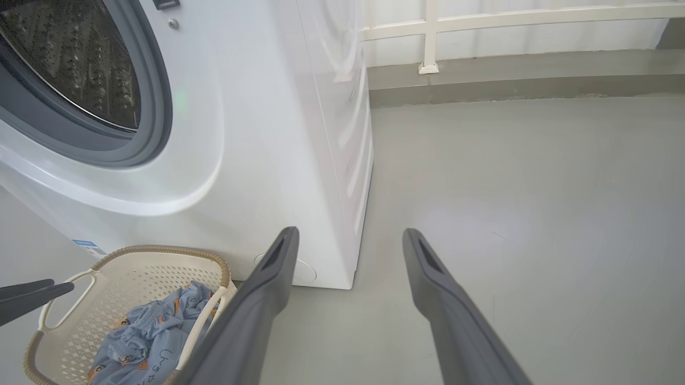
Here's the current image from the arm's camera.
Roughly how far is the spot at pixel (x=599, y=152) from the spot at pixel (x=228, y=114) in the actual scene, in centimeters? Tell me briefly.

The spot at pixel (x=599, y=152) and the spot at pixel (x=228, y=114) are 81.8 centimeters apart.

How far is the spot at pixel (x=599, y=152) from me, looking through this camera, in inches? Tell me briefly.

Relative to the camera, the spot at pixel (x=599, y=152) sits at a depth of 24.2 inches.

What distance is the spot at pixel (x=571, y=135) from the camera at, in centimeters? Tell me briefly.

Relative to the camera, the spot at pixel (x=571, y=135) sits at a depth of 67.9 centimeters.

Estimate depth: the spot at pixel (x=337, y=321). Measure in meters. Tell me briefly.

Seen from the camera, the spot at pixel (x=337, y=321) lies at a depth of 0.433 meters.

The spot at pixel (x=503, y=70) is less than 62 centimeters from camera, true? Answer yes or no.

No

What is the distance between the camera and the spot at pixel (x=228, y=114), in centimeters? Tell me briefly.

The estimated depth of the spot at pixel (x=228, y=114) from the camera is 23.5 centimeters.

